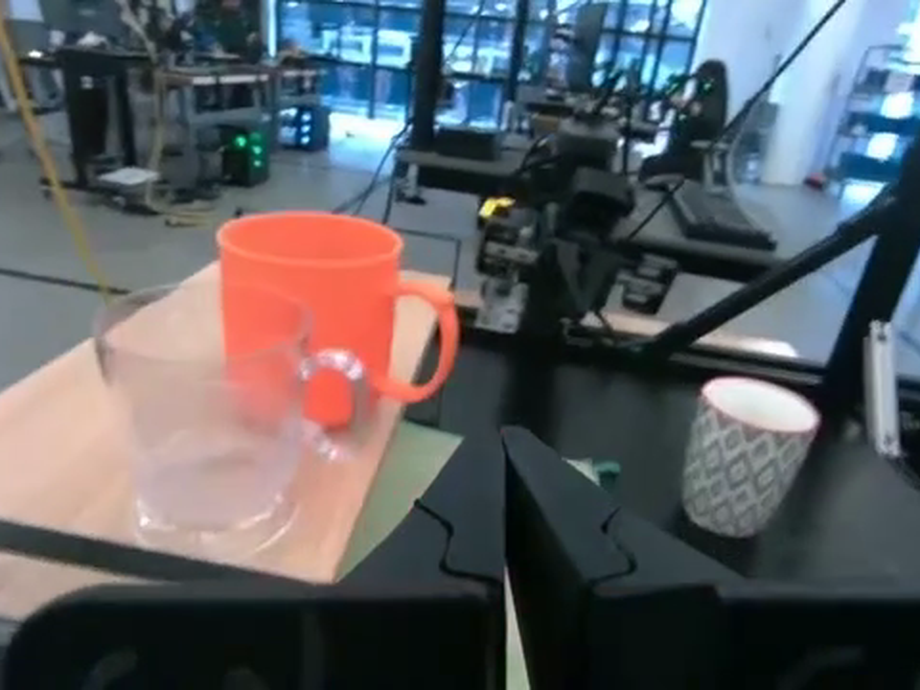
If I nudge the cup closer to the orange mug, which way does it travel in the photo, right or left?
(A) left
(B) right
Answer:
A
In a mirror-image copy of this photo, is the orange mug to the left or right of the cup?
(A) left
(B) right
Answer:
B
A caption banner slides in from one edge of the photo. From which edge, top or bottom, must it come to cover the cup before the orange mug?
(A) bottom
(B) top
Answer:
A
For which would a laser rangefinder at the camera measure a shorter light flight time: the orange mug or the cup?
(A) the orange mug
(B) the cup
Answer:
A
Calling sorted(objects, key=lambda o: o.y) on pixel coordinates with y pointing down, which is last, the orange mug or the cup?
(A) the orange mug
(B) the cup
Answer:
B
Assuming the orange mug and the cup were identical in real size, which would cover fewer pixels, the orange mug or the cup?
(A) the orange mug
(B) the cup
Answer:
B
